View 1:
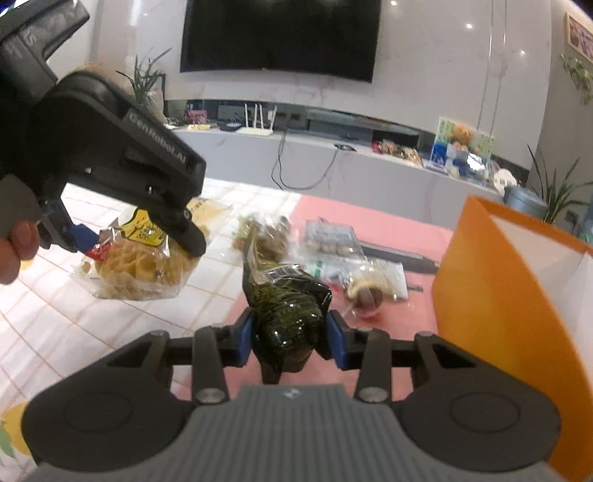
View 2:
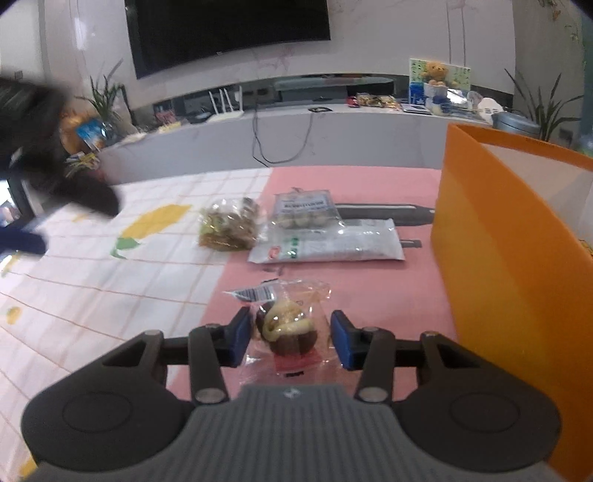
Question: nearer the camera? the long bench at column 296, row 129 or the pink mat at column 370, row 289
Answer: The pink mat

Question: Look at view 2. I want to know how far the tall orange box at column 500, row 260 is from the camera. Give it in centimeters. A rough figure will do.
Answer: About 12 cm

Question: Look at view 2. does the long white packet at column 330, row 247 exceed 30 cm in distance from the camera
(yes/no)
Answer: No

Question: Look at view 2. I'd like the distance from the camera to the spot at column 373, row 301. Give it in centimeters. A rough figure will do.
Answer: About 20 cm

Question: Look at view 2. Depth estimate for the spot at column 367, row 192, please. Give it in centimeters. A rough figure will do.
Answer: About 33 cm

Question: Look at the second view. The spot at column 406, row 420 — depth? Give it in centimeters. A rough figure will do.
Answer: About 5 cm

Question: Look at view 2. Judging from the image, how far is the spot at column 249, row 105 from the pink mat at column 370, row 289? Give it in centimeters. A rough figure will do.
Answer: About 160 cm

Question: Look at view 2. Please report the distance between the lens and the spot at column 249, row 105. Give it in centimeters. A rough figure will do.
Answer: About 149 cm

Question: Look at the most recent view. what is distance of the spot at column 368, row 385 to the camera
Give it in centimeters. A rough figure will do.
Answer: About 6 cm

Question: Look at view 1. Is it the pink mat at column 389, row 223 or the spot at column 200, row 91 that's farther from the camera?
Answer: The spot at column 200, row 91

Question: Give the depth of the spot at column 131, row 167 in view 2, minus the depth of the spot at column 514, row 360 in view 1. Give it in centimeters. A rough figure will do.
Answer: 149 cm

